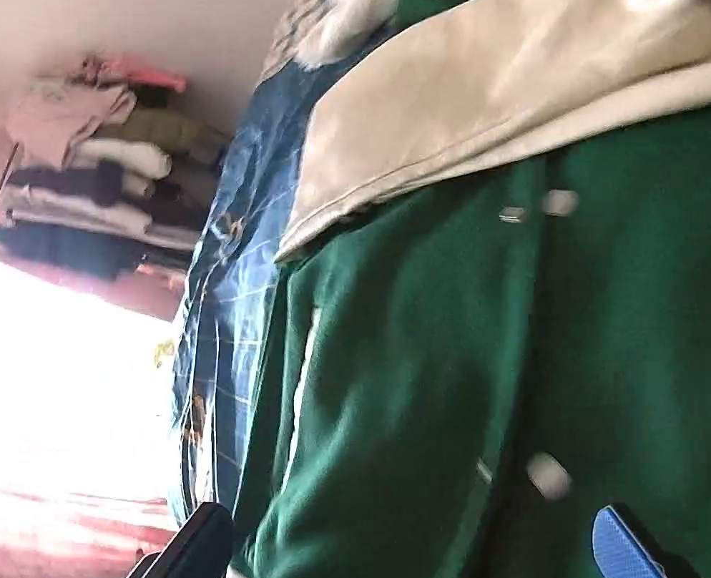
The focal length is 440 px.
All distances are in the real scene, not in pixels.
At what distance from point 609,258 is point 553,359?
0.165 feet

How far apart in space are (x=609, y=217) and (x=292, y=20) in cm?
101.6

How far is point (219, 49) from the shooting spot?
144.2 cm

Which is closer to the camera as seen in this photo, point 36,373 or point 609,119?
point 609,119

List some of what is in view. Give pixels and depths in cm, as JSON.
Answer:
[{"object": "blue bedsheet", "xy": [225, 290], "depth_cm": 66.9}, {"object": "green varsity jacket", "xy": [657, 356], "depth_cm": 13.4}]

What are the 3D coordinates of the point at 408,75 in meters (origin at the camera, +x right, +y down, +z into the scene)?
(0.036, -0.169, 0.313)

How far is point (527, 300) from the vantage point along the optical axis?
0.18 metres

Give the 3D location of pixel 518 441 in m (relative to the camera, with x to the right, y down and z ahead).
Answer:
(0.069, 0.064, 0.170)

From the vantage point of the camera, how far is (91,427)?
5.790 feet

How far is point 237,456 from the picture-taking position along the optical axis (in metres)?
0.43

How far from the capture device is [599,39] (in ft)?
0.57

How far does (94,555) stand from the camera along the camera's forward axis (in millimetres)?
1514

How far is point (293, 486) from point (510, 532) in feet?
0.50

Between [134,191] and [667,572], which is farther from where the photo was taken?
[134,191]

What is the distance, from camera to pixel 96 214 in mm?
1384

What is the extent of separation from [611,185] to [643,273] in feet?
0.15

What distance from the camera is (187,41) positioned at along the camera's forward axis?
139.5 centimetres

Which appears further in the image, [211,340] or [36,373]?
[36,373]
